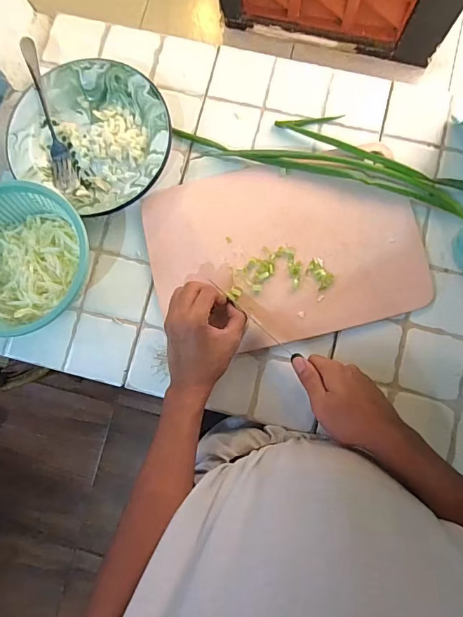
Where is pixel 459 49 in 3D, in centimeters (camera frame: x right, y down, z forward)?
(80.8, -91.6, 145.3)

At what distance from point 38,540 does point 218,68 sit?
1.58 m

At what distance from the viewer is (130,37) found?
0.59m

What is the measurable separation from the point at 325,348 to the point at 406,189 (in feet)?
0.79

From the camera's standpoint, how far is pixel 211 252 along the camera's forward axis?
542 millimetres

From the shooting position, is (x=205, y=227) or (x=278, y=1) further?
(x=278, y=1)

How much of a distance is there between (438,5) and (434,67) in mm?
262

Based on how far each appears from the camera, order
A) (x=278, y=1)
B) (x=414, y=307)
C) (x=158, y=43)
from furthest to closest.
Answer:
(x=278, y=1) > (x=158, y=43) > (x=414, y=307)

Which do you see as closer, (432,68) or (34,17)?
(34,17)

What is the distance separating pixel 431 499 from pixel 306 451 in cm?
11.5

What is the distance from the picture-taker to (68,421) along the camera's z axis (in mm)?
1458

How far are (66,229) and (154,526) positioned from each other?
360 millimetres

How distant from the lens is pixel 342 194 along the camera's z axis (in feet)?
1.80

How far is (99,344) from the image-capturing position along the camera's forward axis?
21.38 inches

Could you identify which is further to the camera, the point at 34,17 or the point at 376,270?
the point at 34,17

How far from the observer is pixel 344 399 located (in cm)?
42.7

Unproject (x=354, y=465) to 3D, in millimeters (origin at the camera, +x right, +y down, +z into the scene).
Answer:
(115, 147, 387)

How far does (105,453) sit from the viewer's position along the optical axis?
1.48 m

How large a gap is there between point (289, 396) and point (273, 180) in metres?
0.28

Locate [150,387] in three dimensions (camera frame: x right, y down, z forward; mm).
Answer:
(-105, 103, 536)

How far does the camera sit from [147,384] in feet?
1.76

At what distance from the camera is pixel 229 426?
1.873 feet

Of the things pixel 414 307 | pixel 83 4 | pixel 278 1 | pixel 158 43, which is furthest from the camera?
pixel 83 4
